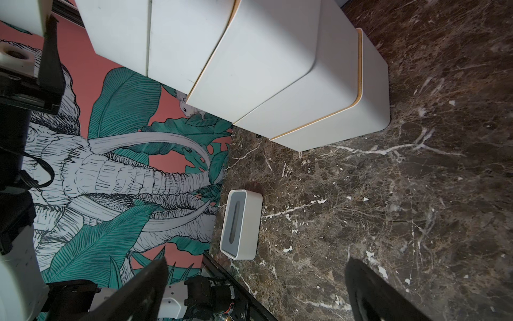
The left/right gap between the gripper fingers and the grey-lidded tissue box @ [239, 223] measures 1.7 in to the left.
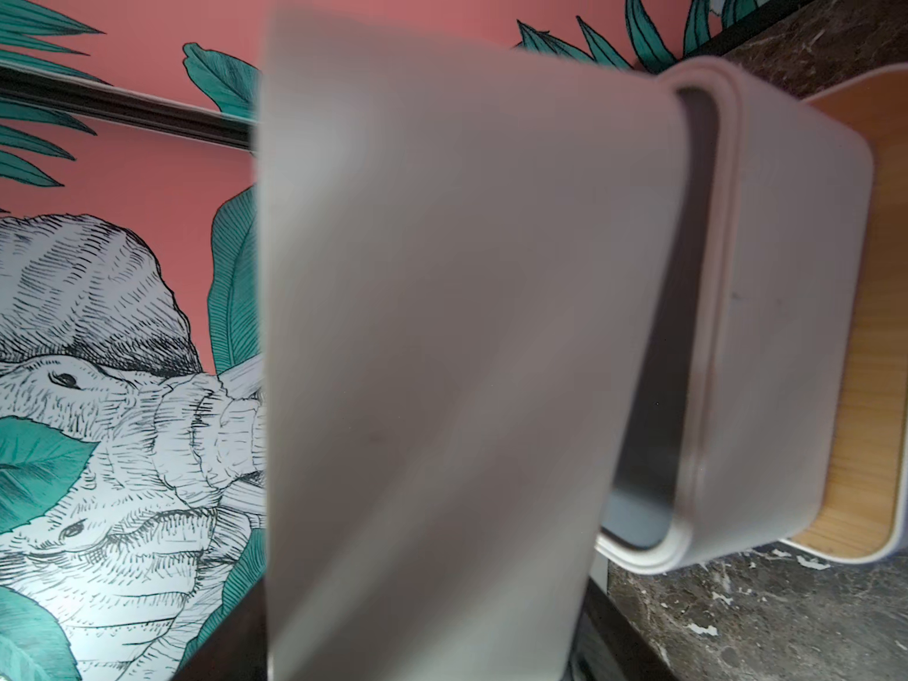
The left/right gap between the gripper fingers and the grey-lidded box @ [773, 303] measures 3.3 in to the right.
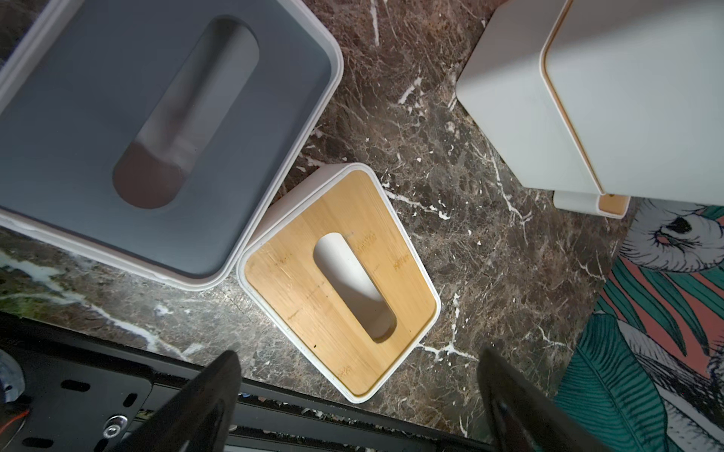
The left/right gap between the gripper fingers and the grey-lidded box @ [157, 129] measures 4.4 in to the left.
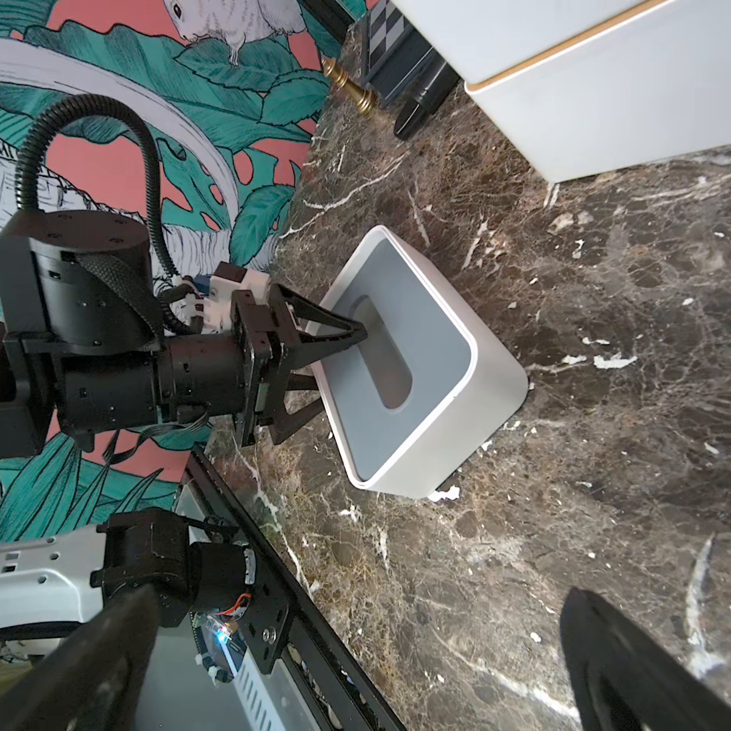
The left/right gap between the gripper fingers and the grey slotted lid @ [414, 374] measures 1.5 in to the right.
